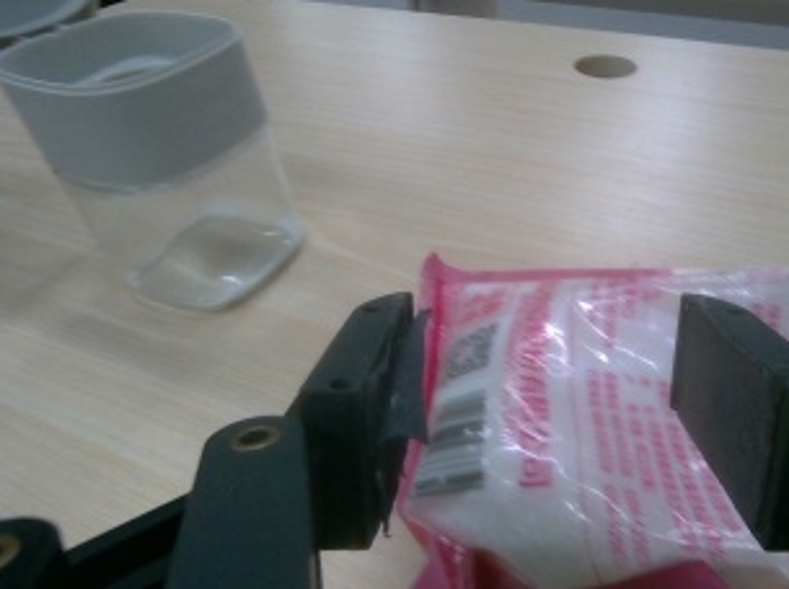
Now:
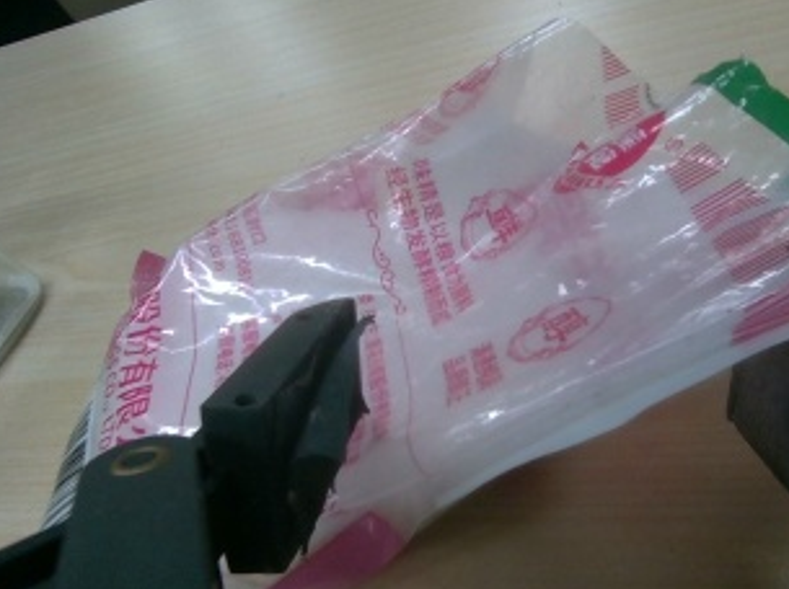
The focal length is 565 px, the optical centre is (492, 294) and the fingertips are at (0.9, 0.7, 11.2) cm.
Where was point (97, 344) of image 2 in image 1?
[347, 306]
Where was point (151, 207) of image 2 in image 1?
[399, 204]
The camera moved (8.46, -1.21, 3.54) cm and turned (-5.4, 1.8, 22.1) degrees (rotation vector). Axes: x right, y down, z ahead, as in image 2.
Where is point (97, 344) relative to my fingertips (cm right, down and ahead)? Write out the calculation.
Same point in image 1: (347, 306)
Lens distortion: small
Corrected for the turn = (347, 306) rotated by (5.4, -1.8, -22.1) degrees = (334, 311)
Parallax in x = 334 - 97 = 237 px
Pixels from centre = 334 - 492 = -158 px
Depth = (focal length * move right - pixels from centre * move ahead) / parallax = (565 * 8.46 - (-158) * 3.54) / 237 = (4779.9 - (-559.32)) / 237 = 5339.22 / 237 = 22.5 cm
Right of the camera ~ -15.9 cm
Down from the camera ~ 2.1 cm
From the fingertips = (right, down, depth) - fingertips = (-15.9, 2.1, 22.5) - (0.9, 0.7, 11.2) = (-16.8, 1.4, 11.3) cm
Is that point where the fingertips would close? no
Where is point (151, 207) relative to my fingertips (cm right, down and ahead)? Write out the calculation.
Same point in image 1: (399, 204)
Lens distortion: small
Corrected for the turn = (399, 204) rotated by (5.4, -1.8, -22.1) degrees = (341, 195)
Parallax in x = 341 - 151 = 190 px
Pixels from centre = 341 - 492 = -151 px
Depth = (focal length * move right - pixels from centre * move ahead) / parallax = (565 * 8.46 - (-151) * 3.54) / 190 = (4779.9 - (-534.54)) / 190 = 5314.44 / 190 = 28.0 cm
Right of the camera ~ -17.1 cm
Down from the camera ~ -4.3 cm
From the fingertips = (right, down, depth) - fingertips = (-17.1, -4.3, 28.0) - (0.9, 0.7, 11.2) = (-18.0, -5.0, 16.8) cm
Is that point where the fingertips would close? no
